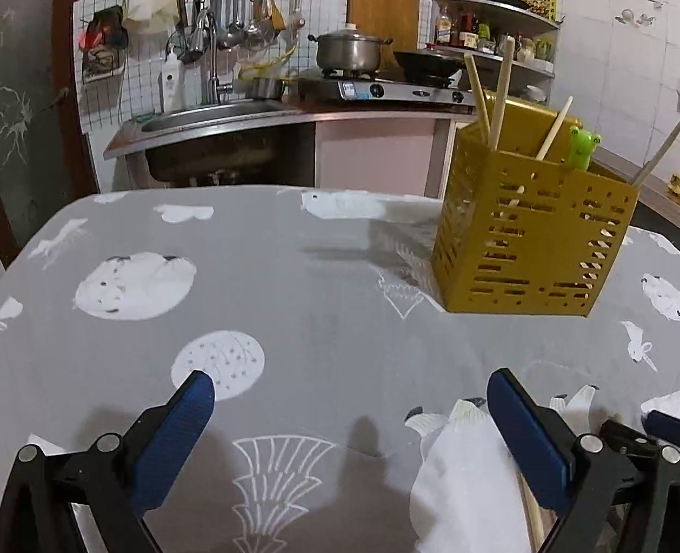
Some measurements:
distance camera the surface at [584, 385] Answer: About 18.6 centimetres
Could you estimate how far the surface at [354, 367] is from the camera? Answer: About 20.4 centimetres
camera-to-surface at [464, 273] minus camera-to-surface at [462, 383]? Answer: About 3.5 centimetres
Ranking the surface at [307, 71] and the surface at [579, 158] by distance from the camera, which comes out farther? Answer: The surface at [307, 71]
